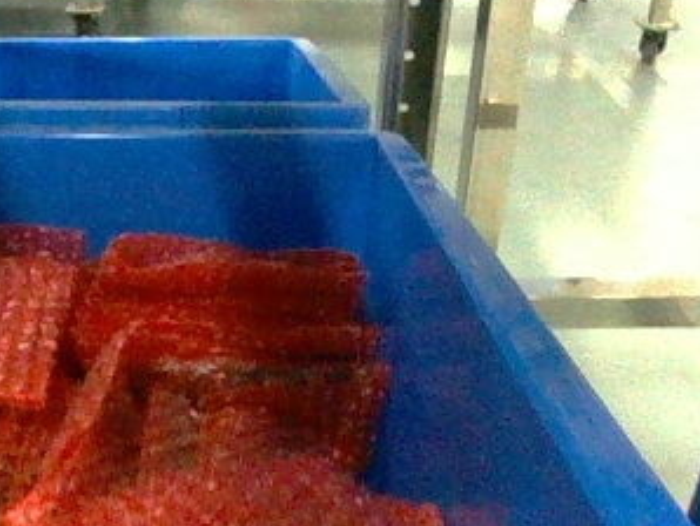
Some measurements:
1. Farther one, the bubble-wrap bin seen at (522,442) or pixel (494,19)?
pixel (494,19)
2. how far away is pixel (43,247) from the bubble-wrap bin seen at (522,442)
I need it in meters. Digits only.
0.349
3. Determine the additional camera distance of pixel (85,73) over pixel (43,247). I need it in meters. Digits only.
0.466
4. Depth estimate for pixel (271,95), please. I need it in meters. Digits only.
1.014
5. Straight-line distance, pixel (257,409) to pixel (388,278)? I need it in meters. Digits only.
0.089
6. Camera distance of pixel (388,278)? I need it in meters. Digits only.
0.460
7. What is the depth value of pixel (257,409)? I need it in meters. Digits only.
0.444
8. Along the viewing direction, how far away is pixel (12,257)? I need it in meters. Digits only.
0.503
